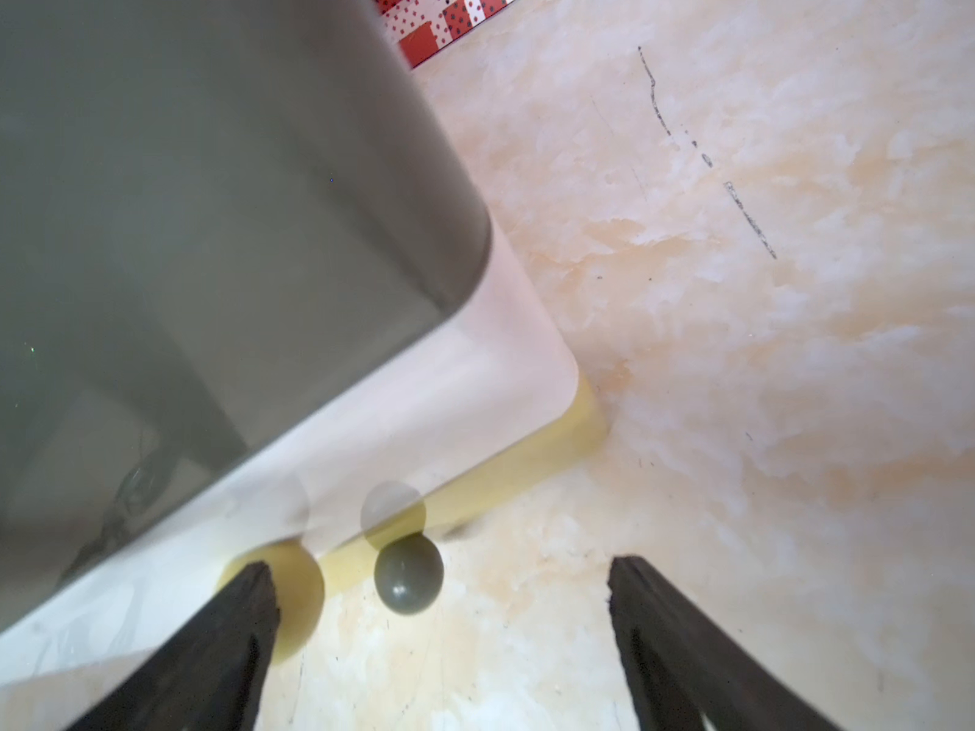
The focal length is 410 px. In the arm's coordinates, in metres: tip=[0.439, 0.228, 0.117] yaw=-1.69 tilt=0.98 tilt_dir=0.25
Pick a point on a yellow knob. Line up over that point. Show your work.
Yellow knob: pixel (298, 593)
Where the gripper would land: (553, 577)
Offset right in the picture: about -0.039 m
Offset up in the picture: about -0.001 m
Picture right, in the arm's axes = (cos(yaw), sin(yaw)) = (cos(-1.69), sin(-1.69)) = (-0.119, -0.993)
Picture up, in the arm's axes = (-sin(yaw), cos(yaw)) = (0.993, -0.119)
Move = offset right * picture right + offset up * picture up = -0.039 * (-0.119, -0.993) + (-0.001) * (0.993, -0.119) = (0.004, 0.039) m
New position = tip + move = (0.439, 0.228) + (0.004, 0.039) = (0.443, 0.267) m
Length of the move = sqrt(0.004^2 + 0.039^2) = 0.039 m
Lined up before the move (within 0.02 m)? 0.039 >= 0.02, so no
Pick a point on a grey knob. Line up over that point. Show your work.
Grey knob: pixel (407, 584)
Where the gripper would land: (553, 577)
Offset right in the picture: about -0.044 m
Offset up in the picture: about -0.002 m
Picture right, in the arm's axes = (cos(yaw), sin(yaw)) = (cos(-1.69), sin(-1.69)) = (-0.119, -0.993)
Picture up, in the arm's axes = (-sin(yaw), cos(yaw)) = (0.993, -0.119)
Move = offset right * picture right + offset up * picture up = -0.044 * (-0.119, -0.993) + (-0.002) * (0.993, -0.119) = (0.003, 0.044) m
New position = tip + move = (0.439, 0.228) + (0.003, 0.044) = (0.442, 0.272) m
Length of the move = sqrt(0.003^2 + 0.044^2) = 0.044 m
Lined up before the move (within 0.02 m)? 0.044 >= 0.02, so no
